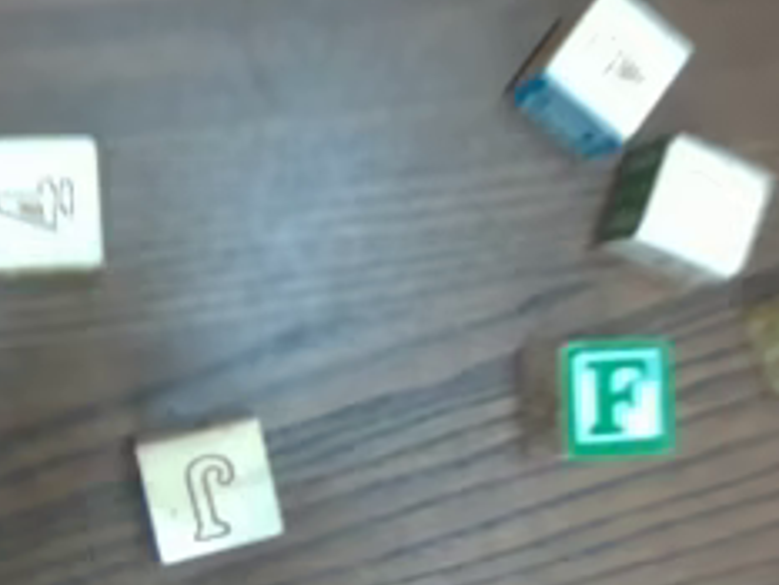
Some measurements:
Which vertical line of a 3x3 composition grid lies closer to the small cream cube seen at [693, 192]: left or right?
right
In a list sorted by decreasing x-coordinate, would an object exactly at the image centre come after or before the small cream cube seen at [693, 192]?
after
